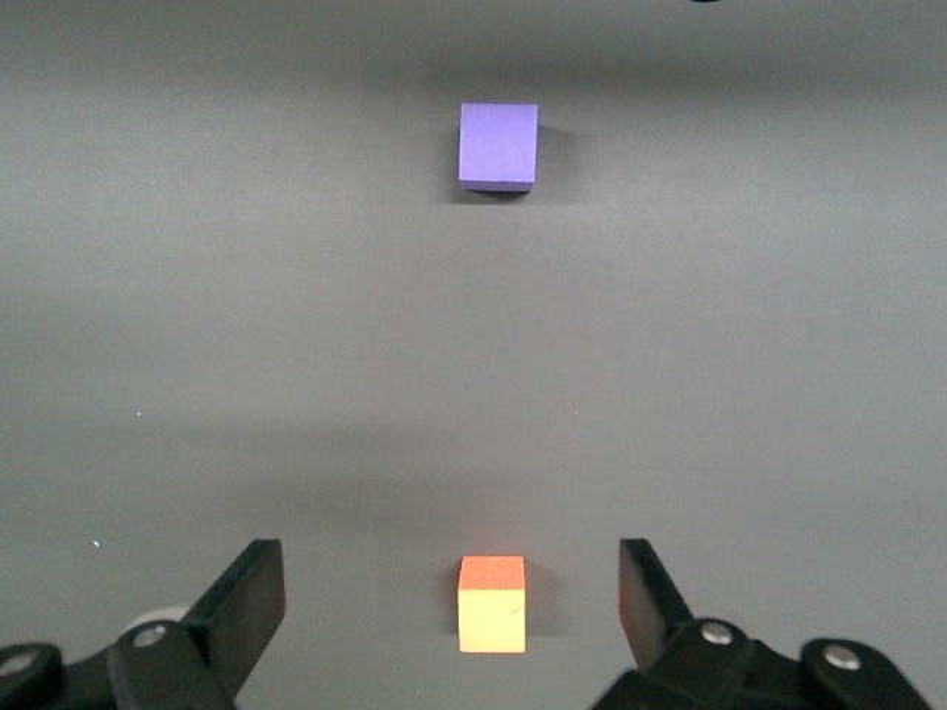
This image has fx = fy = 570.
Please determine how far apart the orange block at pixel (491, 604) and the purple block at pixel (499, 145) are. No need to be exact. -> A straight line from the orange block at pixel (491, 604) to the purple block at pixel (499, 145) would be 15 in long.
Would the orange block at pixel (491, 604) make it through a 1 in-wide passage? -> no
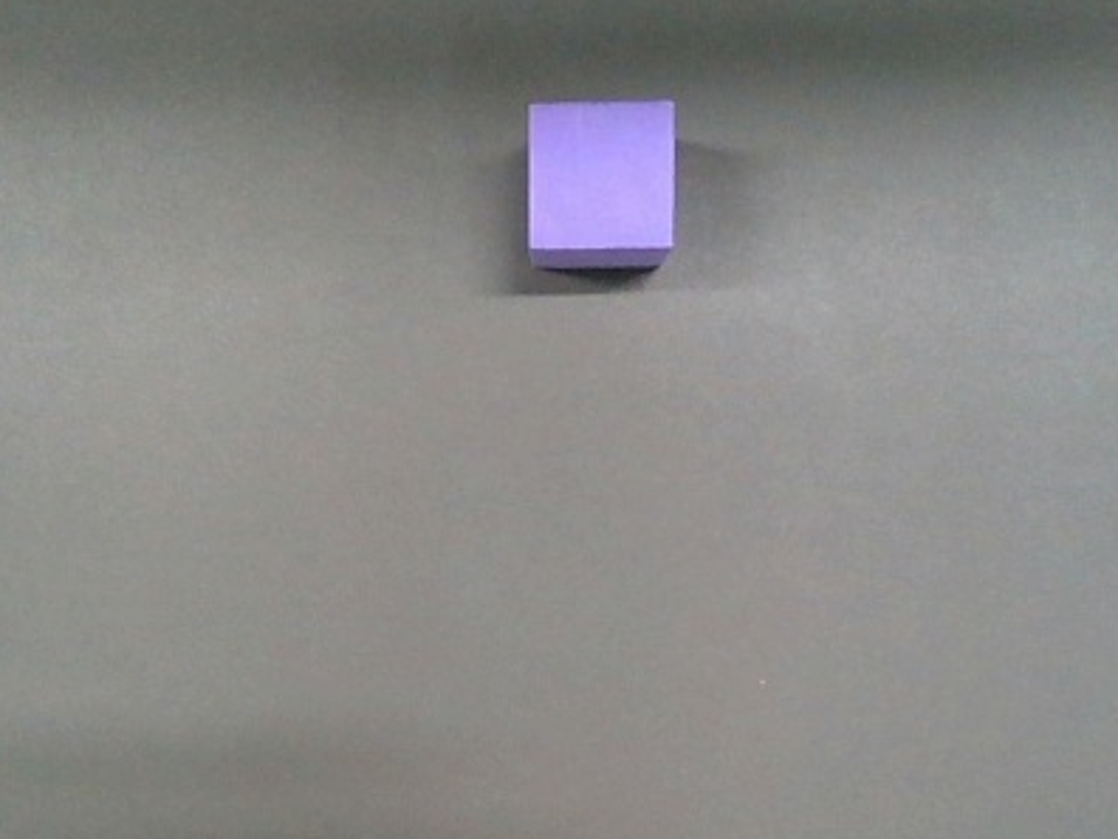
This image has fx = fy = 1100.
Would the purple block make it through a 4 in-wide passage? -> yes
